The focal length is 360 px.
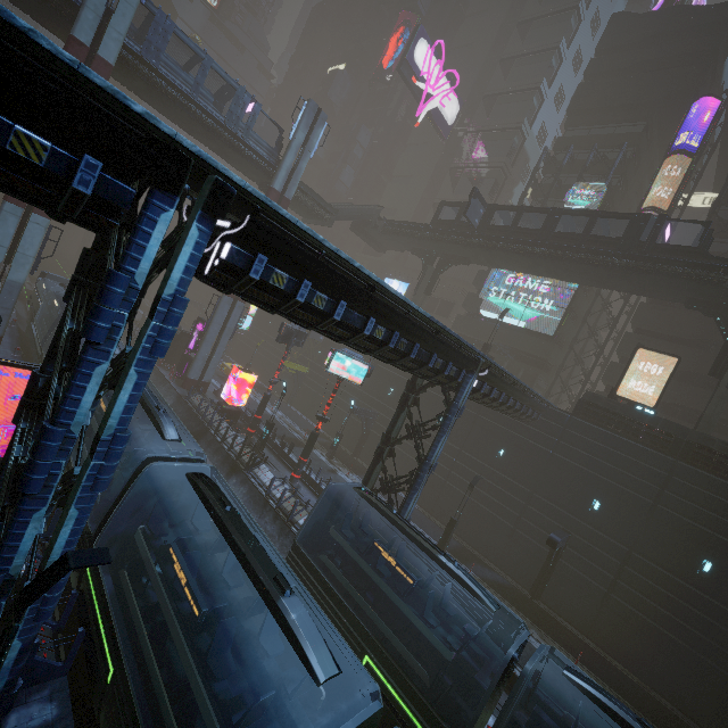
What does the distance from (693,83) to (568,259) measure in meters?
25.3

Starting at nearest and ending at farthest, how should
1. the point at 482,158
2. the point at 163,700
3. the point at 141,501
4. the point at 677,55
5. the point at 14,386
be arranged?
the point at 163,700
the point at 141,501
the point at 14,386
the point at 677,55
the point at 482,158

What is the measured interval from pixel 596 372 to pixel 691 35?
51.7m

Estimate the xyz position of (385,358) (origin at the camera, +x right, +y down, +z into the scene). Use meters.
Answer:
(0.77, -0.19, 13.23)

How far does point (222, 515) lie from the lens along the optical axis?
28.7 feet

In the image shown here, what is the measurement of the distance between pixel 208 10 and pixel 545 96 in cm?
7255

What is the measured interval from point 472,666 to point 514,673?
6.26 meters

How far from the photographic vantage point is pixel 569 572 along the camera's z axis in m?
23.2

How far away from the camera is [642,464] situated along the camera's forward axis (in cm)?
2227

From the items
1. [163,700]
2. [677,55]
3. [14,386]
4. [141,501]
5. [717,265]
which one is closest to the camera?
[163,700]

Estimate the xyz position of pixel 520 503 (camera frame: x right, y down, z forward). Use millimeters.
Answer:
(11118, 9905, 25875)

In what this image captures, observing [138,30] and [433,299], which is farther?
[433,299]

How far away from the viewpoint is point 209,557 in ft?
32.5

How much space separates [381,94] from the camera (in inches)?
2835

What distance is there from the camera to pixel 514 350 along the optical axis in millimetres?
40906

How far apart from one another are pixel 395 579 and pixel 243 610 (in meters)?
6.65

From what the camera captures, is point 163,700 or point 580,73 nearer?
point 163,700

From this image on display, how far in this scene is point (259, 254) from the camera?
782cm

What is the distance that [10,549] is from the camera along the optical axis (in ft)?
22.0

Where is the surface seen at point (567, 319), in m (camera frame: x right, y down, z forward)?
(20.67, -4.57, 37.06)

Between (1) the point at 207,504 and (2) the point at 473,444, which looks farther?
(2) the point at 473,444

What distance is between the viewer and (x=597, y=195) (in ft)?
120

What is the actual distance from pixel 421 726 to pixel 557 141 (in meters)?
54.1
